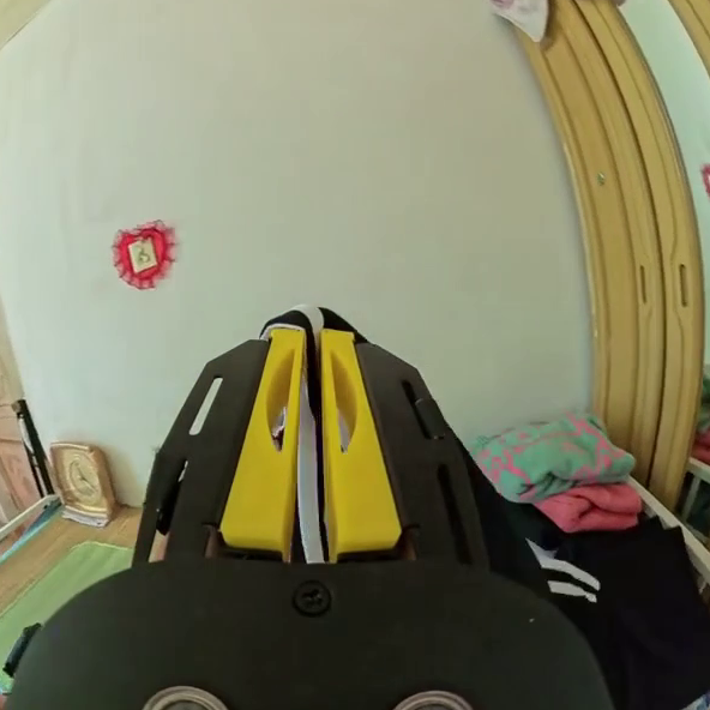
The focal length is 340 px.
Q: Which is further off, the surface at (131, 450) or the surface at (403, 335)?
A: The surface at (131, 450).
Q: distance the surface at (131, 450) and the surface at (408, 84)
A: Approx. 1.581 metres.
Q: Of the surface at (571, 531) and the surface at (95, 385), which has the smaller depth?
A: The surface at (571, 531).
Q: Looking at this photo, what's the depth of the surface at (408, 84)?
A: Approx. 0.788 metres.
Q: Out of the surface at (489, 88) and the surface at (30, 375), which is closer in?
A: The surface at (489, 88).
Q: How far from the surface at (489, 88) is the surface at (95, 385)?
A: Approx. 1.704 metres.
